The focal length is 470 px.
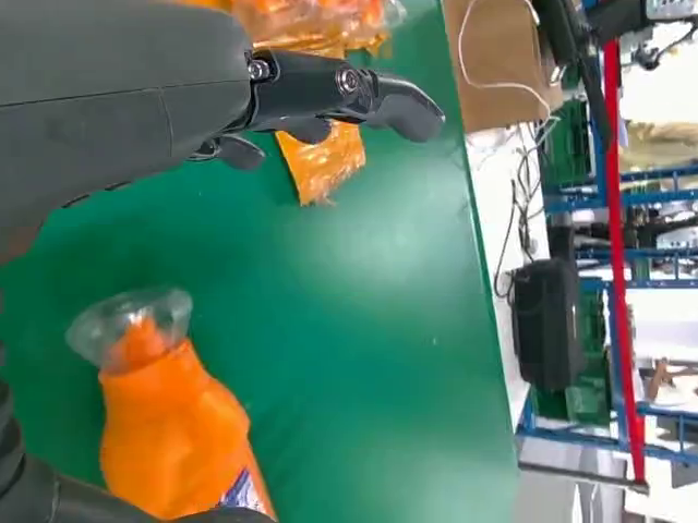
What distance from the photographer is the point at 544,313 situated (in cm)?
97.4

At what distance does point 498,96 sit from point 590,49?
0.475 ft

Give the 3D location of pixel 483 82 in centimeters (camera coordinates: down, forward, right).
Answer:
(-27.4, 72.6, 20.5)

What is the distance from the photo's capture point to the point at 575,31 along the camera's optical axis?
26.79 inches

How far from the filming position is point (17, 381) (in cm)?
22.2

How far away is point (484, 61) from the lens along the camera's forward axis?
71.3 centimetres

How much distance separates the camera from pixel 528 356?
1.00 m

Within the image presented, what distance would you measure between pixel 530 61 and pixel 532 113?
0.07 m

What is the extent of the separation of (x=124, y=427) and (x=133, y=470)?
2.1cm

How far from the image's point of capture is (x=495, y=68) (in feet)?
2.34

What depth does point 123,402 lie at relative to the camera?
0.23m

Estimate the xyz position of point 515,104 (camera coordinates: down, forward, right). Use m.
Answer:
(-0.239, 0.723, 0.251)

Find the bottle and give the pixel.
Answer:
(169, 426)

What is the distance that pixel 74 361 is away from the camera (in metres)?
0.25
